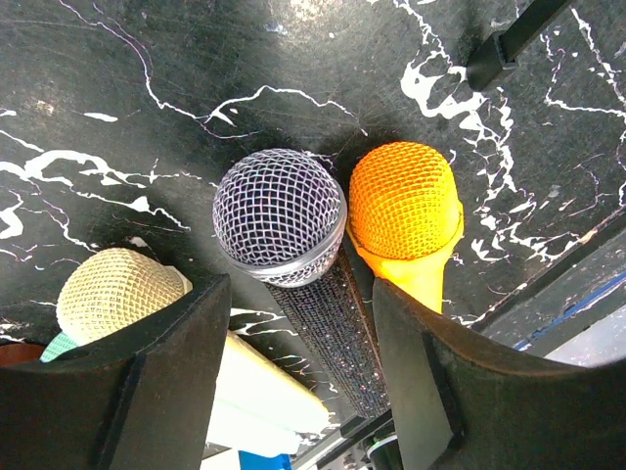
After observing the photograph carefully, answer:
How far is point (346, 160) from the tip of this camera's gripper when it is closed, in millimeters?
61

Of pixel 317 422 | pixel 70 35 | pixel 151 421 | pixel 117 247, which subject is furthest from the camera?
pixel 317 422

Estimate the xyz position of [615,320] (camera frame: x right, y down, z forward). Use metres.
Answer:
(0.314, 0.083, 0.383)

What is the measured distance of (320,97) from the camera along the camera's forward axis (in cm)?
14.9

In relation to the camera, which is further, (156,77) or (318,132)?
(318,132)

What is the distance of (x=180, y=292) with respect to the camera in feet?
0.529

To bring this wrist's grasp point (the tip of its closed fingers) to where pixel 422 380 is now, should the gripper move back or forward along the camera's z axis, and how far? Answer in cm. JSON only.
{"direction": "back", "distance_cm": 6.2}

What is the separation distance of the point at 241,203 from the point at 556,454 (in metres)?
0.106

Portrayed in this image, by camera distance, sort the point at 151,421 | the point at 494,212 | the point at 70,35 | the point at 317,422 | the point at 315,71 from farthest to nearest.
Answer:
the point at 317,422
the point at 494,212
the point at 315,71
the point at 70,35
the point at 151,421

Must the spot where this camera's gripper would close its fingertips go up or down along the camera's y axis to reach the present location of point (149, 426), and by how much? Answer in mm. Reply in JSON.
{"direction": "down", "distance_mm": 19}

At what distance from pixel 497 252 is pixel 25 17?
10.26 inches

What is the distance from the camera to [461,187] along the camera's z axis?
0.662 ft

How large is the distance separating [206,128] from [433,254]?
3.96 inches

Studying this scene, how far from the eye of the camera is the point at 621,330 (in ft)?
1.333

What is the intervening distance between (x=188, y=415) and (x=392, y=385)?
6.0 cm

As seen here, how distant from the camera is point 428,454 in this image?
83 millimetres

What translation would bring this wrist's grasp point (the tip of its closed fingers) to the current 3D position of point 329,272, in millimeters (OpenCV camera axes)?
(12, -4, 10)

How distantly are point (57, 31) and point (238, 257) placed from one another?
8.8 cm

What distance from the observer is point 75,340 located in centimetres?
14.5

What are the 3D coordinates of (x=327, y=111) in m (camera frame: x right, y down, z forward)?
(0.009, -0.051, 0.154)

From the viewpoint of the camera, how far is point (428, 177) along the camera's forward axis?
0.142 metres

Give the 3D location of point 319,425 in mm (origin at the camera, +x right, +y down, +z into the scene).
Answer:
(11, 146, 298)

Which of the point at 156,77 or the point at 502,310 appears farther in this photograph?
the point at 502,310

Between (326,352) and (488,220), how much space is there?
12.2cm

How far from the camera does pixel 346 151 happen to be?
169 millimetres

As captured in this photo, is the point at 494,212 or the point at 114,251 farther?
the point at 494,212

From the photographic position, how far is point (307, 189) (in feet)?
0.435
